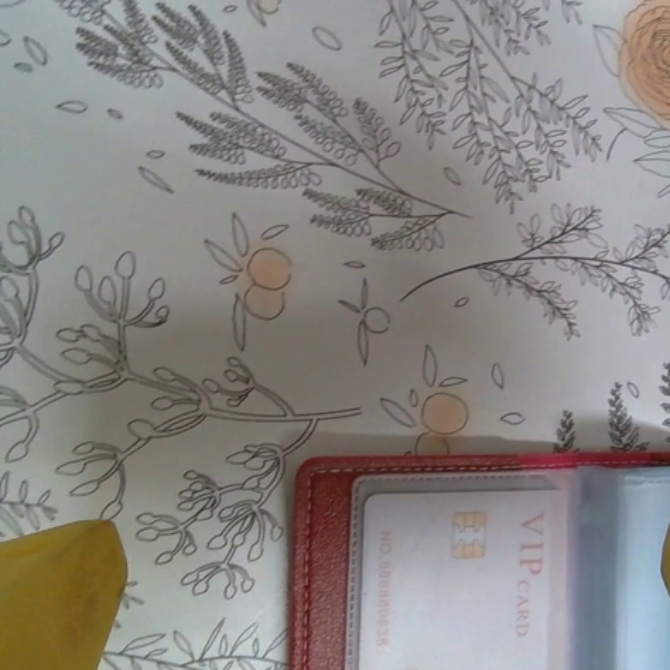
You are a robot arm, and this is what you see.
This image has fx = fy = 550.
Work out how far the gripper fingertips are from the white credit card located at (x=462, y=568). -> around 0.060m
How far are the pincers' tips from the red card holder located at (x=325, y=481)? -> around 0.044m
